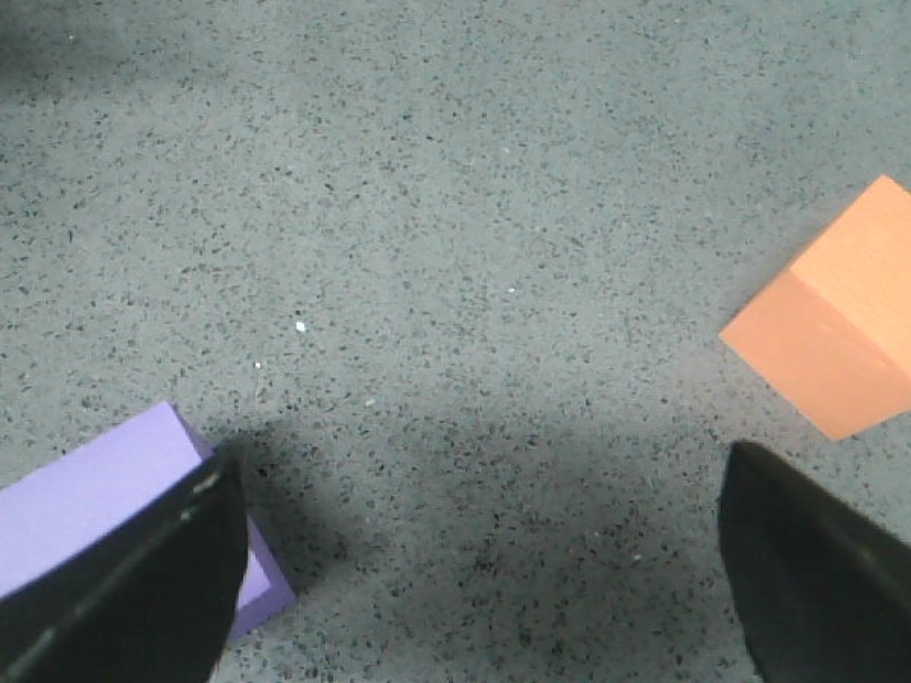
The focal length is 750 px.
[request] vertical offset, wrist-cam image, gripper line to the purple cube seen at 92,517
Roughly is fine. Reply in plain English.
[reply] Viewed through the wrist-mounted camera, the purple cube seen at 92,517 is displaced vertically from the gripper's boresight by 0.05 m down.
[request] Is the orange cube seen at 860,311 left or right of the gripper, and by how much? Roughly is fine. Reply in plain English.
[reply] Centering the tool tip on the orange cube seen at 860,311 calls for a sideways translation of 0.12 m right.
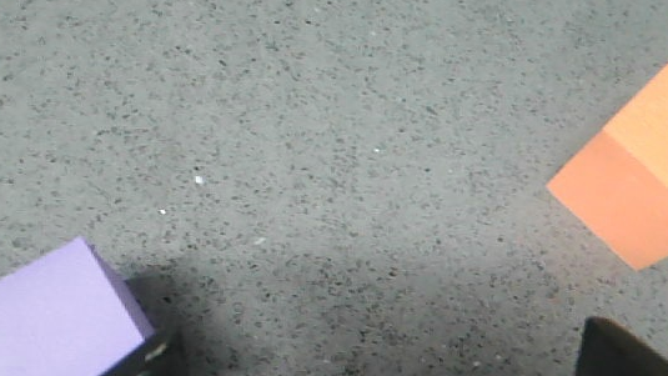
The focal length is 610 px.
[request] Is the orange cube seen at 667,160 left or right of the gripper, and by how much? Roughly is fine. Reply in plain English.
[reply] Centering the tool tip on the orange cube seen at 667,160 calls for a sideways translation of 0.11 m right.
